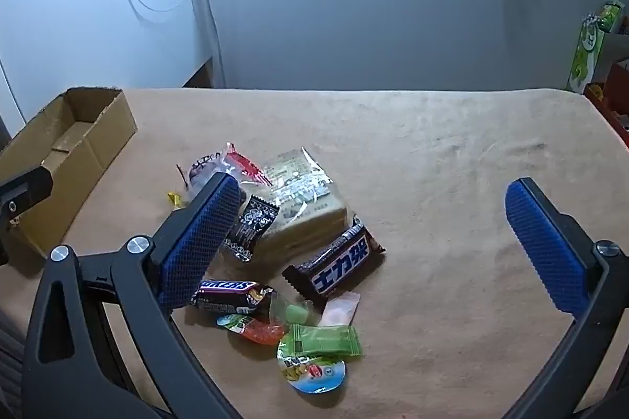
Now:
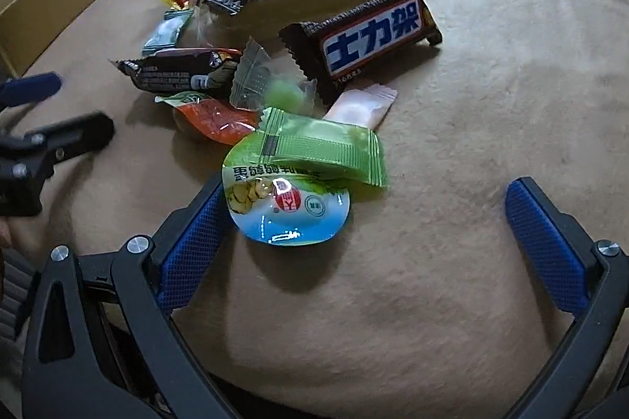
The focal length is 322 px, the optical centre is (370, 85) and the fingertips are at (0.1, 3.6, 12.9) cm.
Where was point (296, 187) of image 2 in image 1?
[318, 365]
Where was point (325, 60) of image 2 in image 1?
[314, 287]
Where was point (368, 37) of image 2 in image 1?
[337, 269]
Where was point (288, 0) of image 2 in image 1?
[278, 239]
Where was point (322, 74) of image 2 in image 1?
[314, 294]
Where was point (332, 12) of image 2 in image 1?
[311, 248]
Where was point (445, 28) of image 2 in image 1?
[387, 234]
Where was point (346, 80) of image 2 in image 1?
[328, 295]
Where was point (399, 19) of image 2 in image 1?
[355, 252]
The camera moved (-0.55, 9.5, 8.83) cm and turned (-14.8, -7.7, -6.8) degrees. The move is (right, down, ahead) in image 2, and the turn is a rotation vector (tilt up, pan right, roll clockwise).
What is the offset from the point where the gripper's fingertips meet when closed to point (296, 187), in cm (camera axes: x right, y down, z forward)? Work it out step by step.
Same point in image 1: (318, 365)
Lens distortion: too large to triangulate
Estimated depth ≈ 9.2 cm
Right of the camera ≈ -2.2 cm
Down from the camera ≈ 3.1 cm
Offset = (right, down, depth) - fingertips = (-2.2, 3.1, 9.2) - (0.1, 3.6, 12.9) = (-2.3, -0.5, -3.7) cm
If I closed now, would that point be between the fingertips? maybe
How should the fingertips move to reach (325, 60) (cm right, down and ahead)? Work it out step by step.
Same point in image 1: (314, 287)
Lens distortion: too large to triangulate
Estimated depth ≈ 13.6 cm
Right of the camera = (x - centre x) · depth / focal length = (325 - 370) · 13.6 / 322 = -1.9 cm
Down from the camera = (y - centre y) · depth / focal length = (60 - 85) · 13.6 / 322 = -1.1 cm
Offset = (right, down, depth) - fingertips = (-1.9, -1.1, 13.6) - (0.1, 3.6, 12.9) = (-2.0, -4.7, 0.7) cm
If I closed now, would that point be between the fingertips? no
